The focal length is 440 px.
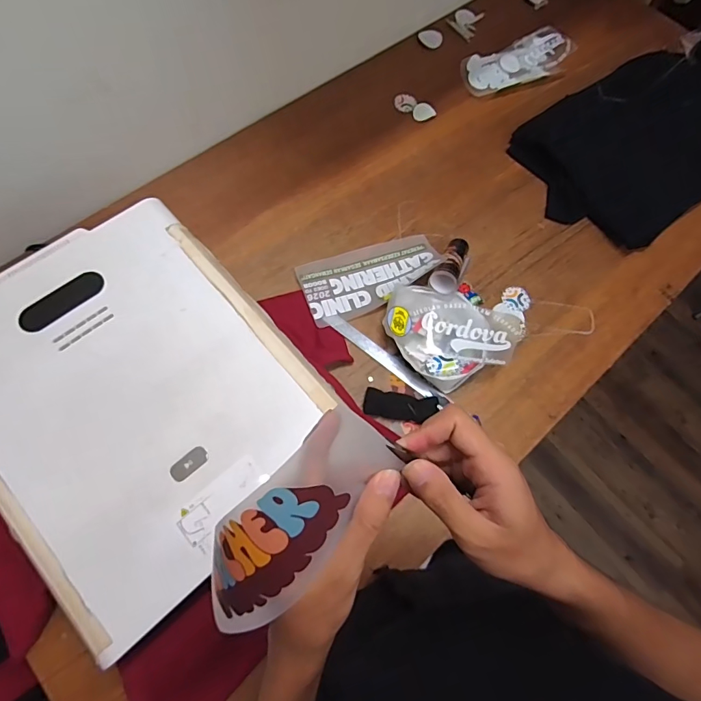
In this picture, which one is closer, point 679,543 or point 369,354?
point 369,354

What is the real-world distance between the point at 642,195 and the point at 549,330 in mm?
385

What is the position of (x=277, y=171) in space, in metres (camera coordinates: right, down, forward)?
(-0.161, -0.399, 0.984)

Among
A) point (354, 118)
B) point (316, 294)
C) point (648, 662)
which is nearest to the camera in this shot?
point (648, 662)

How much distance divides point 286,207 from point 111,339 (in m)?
0.470

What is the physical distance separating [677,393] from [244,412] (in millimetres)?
1745

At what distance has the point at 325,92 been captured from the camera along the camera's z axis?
1.103 m

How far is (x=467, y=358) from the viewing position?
0.784m

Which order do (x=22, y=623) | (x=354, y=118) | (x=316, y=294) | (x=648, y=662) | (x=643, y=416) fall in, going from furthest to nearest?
(x=643, y=416) > (x=354, y=118) > (x=316, y=294) > (x=22, y=623) > (x=648, y=662)

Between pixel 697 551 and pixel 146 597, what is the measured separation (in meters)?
1.710

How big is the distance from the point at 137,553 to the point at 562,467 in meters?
1.448

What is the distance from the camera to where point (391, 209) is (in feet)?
3.077

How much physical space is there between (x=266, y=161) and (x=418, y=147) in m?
0.346

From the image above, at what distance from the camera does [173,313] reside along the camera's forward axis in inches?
25.07

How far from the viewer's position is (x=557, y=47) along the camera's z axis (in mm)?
1163

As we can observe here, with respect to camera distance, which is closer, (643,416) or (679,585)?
(679,585)

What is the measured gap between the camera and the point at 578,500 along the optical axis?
1529mm

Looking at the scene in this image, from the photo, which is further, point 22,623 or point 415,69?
point 415,69

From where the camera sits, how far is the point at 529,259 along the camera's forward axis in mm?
915

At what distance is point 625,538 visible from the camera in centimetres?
149.3

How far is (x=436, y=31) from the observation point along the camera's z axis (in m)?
1.138

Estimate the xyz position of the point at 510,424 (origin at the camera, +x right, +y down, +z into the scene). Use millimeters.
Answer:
(285, 133, 788)

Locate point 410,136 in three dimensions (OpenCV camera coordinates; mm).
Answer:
(139, -493, 1020)
